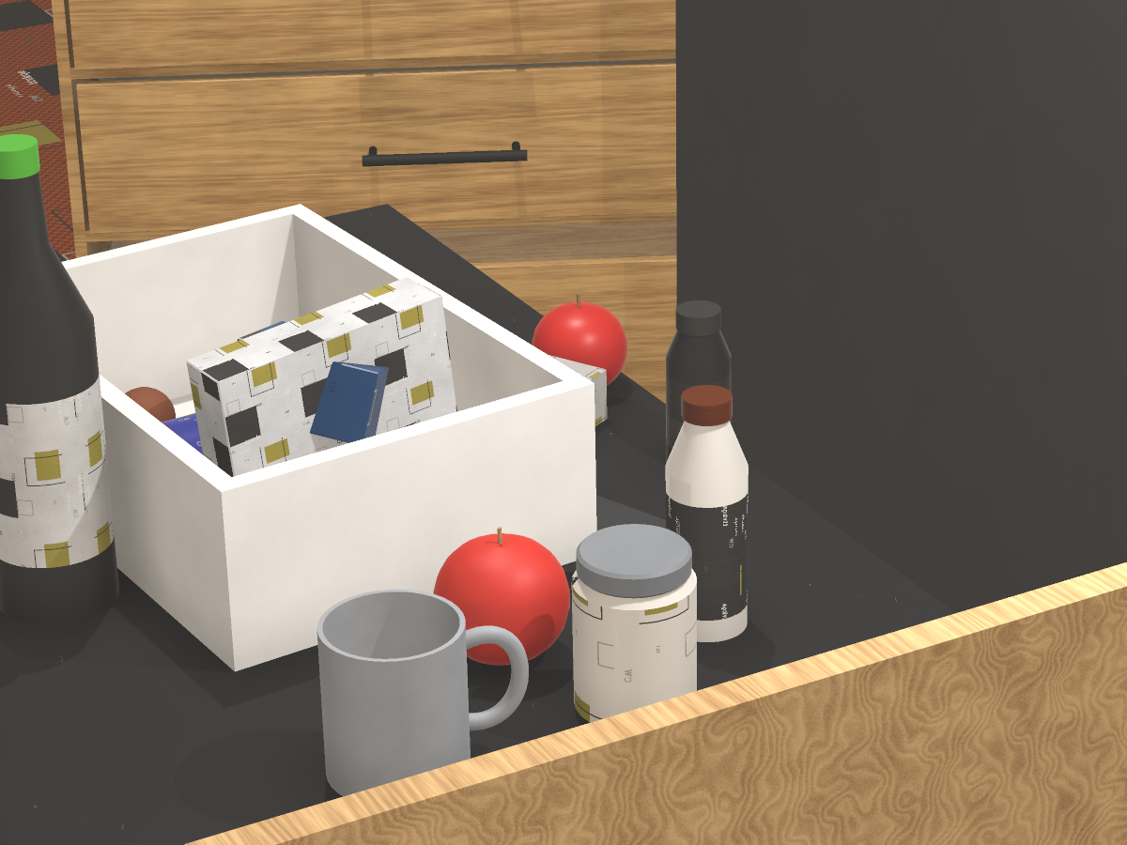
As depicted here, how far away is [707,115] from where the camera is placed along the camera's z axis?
8.419 ft

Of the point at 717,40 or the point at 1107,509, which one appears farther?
the point at 717,40

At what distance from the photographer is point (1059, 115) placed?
83.48 inches

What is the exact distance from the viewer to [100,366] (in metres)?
2.103

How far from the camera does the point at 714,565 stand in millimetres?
1799

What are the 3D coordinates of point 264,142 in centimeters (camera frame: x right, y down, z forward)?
(-28.9, -27.1, 291.2)

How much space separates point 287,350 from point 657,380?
1129 millimetres

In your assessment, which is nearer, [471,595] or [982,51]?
[471,595]

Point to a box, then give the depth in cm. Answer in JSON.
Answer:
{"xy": [292, 367], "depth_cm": 184.9}

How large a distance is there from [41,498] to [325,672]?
0.267 meters

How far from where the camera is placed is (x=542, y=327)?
6.982ft

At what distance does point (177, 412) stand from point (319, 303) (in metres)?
0.127

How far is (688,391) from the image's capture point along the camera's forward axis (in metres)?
1.784

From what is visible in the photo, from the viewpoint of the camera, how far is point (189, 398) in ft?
7.040

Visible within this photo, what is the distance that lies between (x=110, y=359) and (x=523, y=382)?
13.55 inches

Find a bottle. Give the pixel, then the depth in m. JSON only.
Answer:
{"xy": [48, 420], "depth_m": 1.798}

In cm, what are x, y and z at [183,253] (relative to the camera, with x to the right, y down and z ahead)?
(-26.6, -11.8, 210.9)

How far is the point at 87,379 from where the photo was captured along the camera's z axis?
180.9 cm

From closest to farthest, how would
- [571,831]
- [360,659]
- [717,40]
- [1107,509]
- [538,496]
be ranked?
[571,831]
[360,659]
[538,496]
[1107,509]
[717,40]
